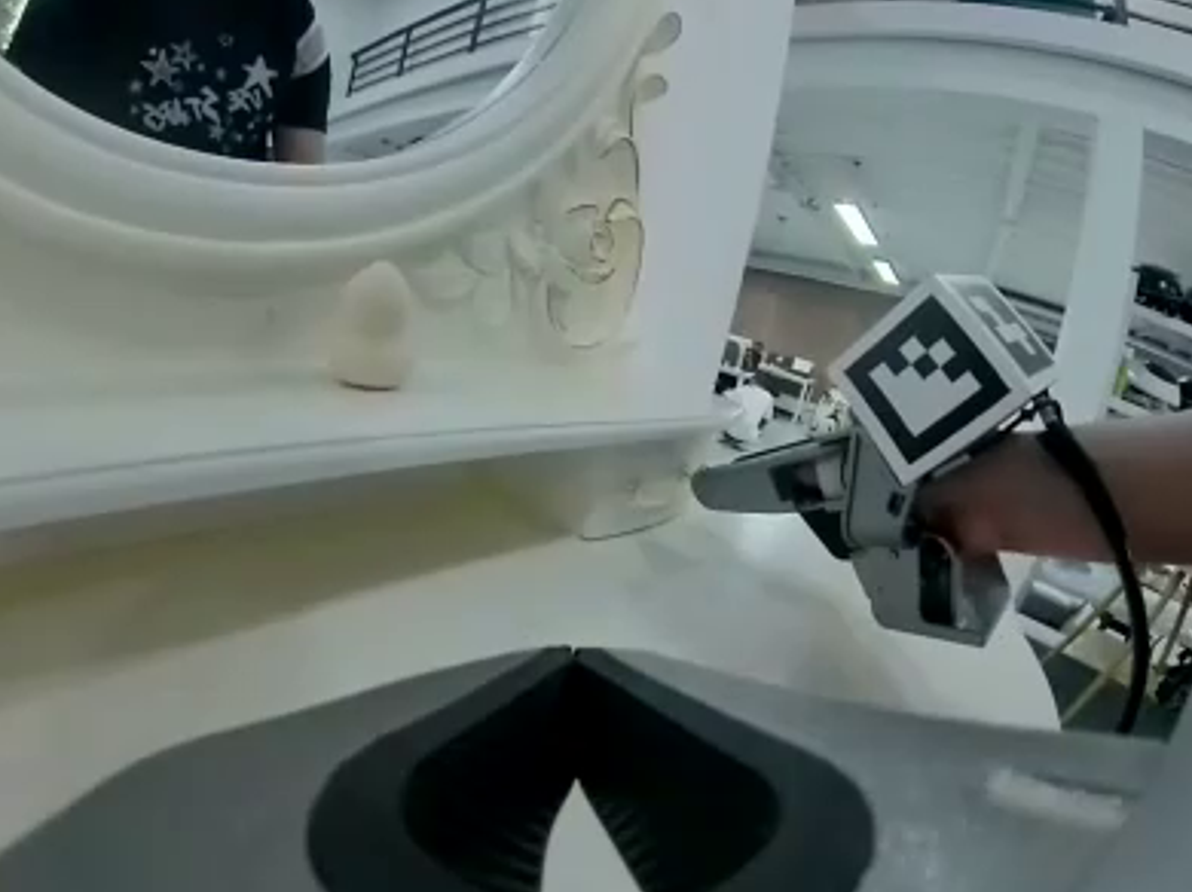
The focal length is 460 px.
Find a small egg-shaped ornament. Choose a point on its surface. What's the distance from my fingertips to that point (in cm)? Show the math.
Where the fingertips would meet: pixel (594, 630), depth ≈ 11.0 cm
Small egg-shaped ornament: pixel (377, 328), depth ≈ 19.7 cm
Ahead = object depth - fingertip depth = 19.7 - 11.0 = 8.7 cm
Right of the fingertips ≈ -9.1 cm
Down from the fingertips ≈ -9.4 cm
Straight-line distance = sqrt(ahead^2 + right^2 + down^2) = sqrt(8.7^2 + (-9.1)^2 + (-9.4)^2) = 15.7 cm
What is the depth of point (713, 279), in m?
0.573
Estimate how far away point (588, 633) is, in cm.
21.6
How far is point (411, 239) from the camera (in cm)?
23.2
